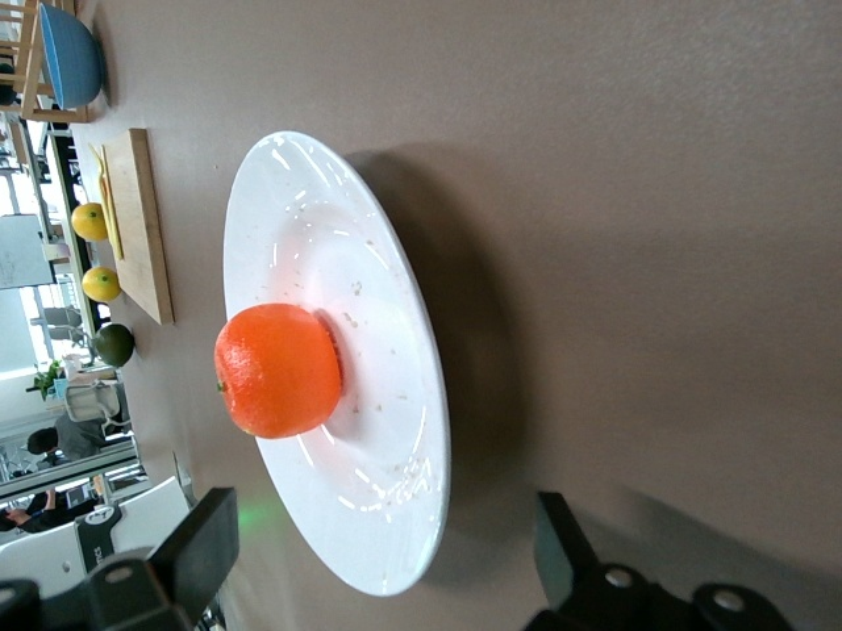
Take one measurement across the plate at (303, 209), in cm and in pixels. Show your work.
True span ≈ 20.4 cm
Edge pixels: (284, 131), (394, 594)
Span in pixels = √((394 - 284)² + (594 - 131)²) = 476 px
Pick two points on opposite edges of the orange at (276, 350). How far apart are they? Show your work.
True span ≈ 7.1 cm
Edge pixels: (266, 304), (295, 433)
Span in pixels = √((295 - 266)² + (433 - 304)²) = 132 px
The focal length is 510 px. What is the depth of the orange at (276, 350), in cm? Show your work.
Distance = focal length · true span / span in pixels = 510 · 7.1 / 132 = 27.4 cm
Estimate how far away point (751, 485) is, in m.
0.13
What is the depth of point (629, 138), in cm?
13.9
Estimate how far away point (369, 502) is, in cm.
27.0
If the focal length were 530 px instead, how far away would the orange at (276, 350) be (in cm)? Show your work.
Distance = focal length · true span / span in pixels = 530 · 7.1 / 132 = 28.5 cm
